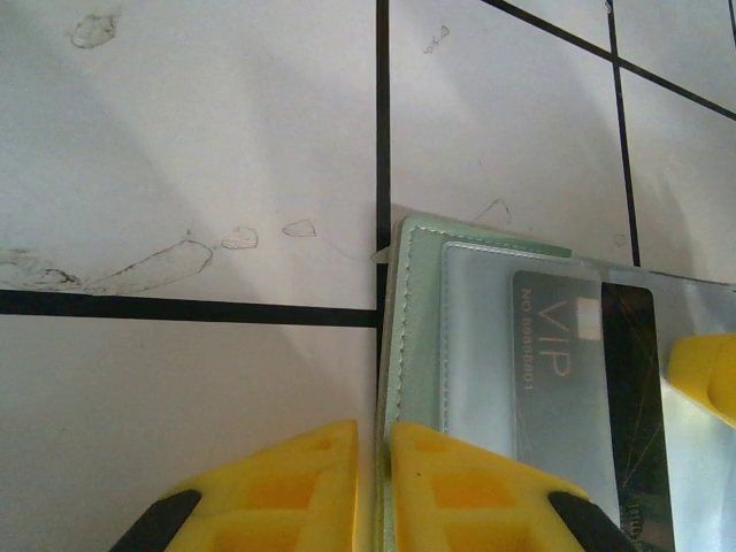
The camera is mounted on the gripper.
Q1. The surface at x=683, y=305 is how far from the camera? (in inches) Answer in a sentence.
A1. Looking through the camera, the surface at x=683, y=305 is about 6.0 inches away.

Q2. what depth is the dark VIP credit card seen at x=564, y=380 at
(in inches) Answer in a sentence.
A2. From the viewpoint of this photo, the dark VIP credit card seen at x=564, y=380 is 4.5 inches away.

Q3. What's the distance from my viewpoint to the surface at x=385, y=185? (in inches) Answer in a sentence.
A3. The camera depth at the surface at x=385, y=185 is 4.3 inches.

